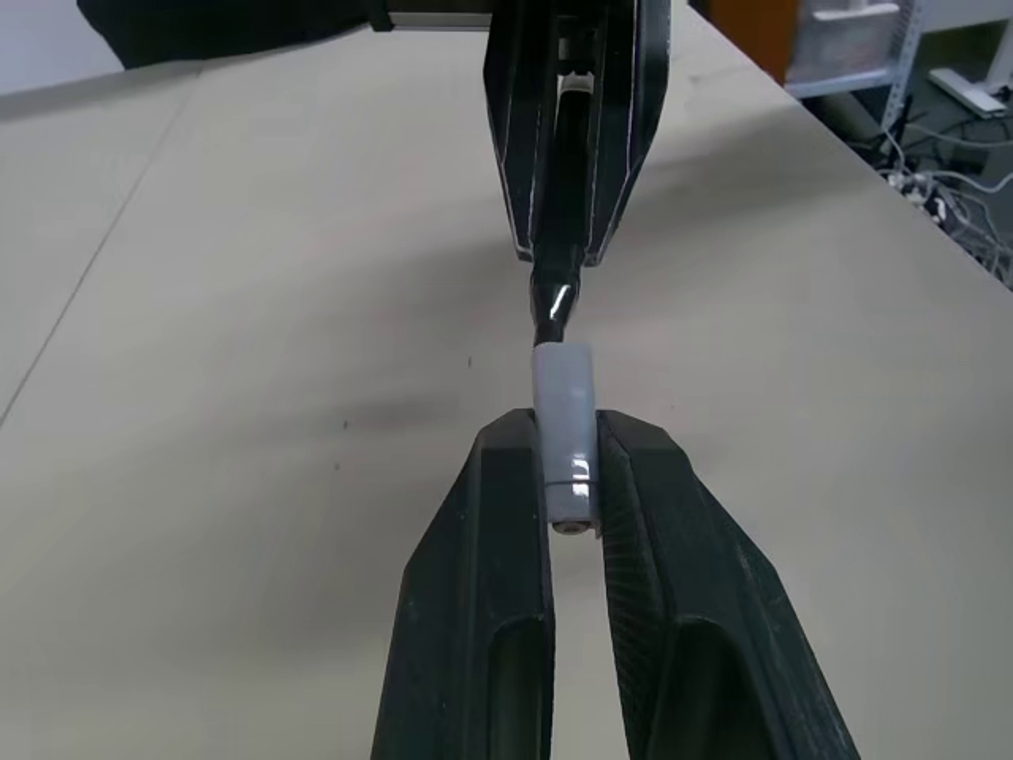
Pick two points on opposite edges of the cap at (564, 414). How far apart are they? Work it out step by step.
Real span: about 2.9 cm
Edge pixels: (560, 342), (573, 533)
Apparent span = sqrt((573 - 560)^2 + (533 - 342)^2) = 191 px
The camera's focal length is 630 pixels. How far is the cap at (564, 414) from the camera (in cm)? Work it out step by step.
Distance from the camera = focal length * real span / apparent span = 630 * 2.9 / 191 = 9.6 cm
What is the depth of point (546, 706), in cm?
6.3
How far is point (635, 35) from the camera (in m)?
0.122
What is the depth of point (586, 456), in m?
0.090
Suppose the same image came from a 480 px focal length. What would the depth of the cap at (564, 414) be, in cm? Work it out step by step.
Distance from the camera = focal length * real span / apparent span = 480 * 2.9 / 191 = 7.3 cm
